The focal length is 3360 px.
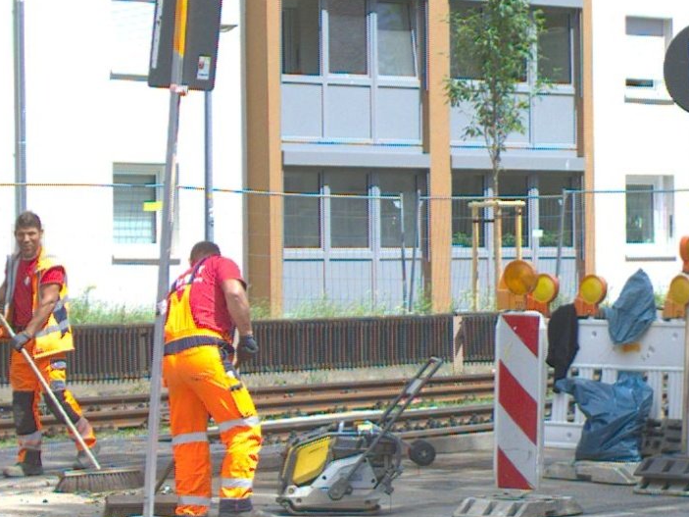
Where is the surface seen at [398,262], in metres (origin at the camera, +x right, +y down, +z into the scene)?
(0.82, 0.06, 50.63)

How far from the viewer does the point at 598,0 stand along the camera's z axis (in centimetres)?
5383

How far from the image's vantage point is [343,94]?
49.8m

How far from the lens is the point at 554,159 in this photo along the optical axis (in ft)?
173

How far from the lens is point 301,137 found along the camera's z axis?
49.1 metres

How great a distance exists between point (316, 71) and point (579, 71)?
16.7 ft

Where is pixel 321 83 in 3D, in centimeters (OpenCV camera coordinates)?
(-34, -255, 4946)

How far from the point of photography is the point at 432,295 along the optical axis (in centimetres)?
4144

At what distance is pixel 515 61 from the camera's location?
4600 centimetres

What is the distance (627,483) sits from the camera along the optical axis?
21.9 m

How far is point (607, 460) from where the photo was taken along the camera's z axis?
22272 millimetres

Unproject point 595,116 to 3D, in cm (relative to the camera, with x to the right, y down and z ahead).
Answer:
(401, -226, 5386)

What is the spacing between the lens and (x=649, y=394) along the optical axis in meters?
22.6

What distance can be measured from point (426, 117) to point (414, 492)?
31853 mm

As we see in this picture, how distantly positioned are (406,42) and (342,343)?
14476 millimetres
